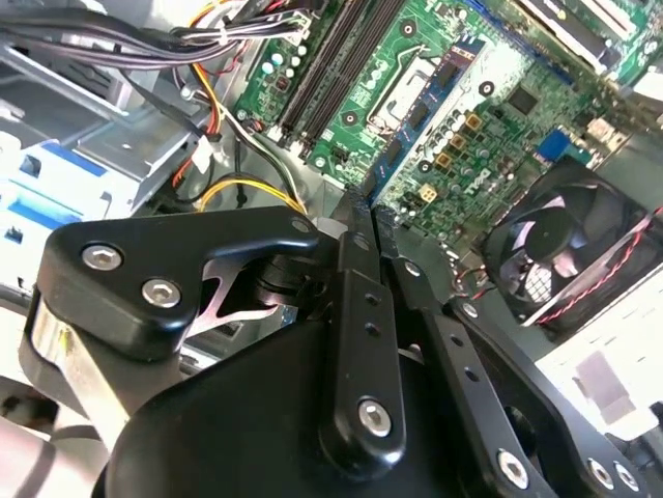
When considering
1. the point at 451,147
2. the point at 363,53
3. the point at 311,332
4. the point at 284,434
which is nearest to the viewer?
the point at 284,434

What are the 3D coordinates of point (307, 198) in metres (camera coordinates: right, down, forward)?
(-0.020, -0.043, 0.369)

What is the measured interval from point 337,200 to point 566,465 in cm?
27.6

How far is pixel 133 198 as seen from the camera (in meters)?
0.202

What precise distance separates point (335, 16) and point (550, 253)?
0.212m

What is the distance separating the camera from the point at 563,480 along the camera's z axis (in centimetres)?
7.8

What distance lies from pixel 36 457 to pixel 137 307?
16.07 inches

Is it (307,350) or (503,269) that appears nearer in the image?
(307,350)

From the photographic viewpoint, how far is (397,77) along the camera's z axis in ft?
0.993

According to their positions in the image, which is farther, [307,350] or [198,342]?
[198,342]

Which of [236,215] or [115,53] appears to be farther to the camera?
[115,53]

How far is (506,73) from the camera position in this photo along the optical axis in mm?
302

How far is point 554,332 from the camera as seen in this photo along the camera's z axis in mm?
247

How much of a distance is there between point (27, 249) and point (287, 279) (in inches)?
6.83

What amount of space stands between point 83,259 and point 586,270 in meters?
0.238

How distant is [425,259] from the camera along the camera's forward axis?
0.363 meters

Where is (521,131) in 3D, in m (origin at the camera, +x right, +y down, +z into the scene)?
(0.153, -0.092, 0.325)

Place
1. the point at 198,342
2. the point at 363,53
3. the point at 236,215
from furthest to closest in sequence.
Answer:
the point at 363,53 > the point at 198,342 > the point at 236,215

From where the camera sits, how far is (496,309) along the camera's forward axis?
12.17 inches

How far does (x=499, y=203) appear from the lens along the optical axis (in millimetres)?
359

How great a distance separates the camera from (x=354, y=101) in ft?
1.034

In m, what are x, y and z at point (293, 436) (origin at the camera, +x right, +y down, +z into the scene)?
(-0.005, 0.029, 0.062)

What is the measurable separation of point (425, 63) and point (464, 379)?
271 mm
